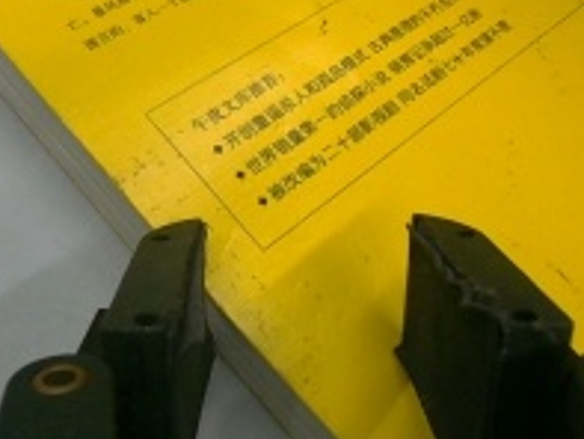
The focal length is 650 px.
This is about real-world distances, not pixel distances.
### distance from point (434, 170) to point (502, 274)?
Around 1.5in.

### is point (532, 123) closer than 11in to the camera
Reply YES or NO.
YES.

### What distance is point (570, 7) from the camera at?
Around 6.2in.

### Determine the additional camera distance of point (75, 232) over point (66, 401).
Around 2.4in.

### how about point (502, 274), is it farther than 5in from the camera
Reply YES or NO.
NO.

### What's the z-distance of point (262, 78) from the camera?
Around 4.4in.

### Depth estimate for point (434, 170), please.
Around 4.5in.

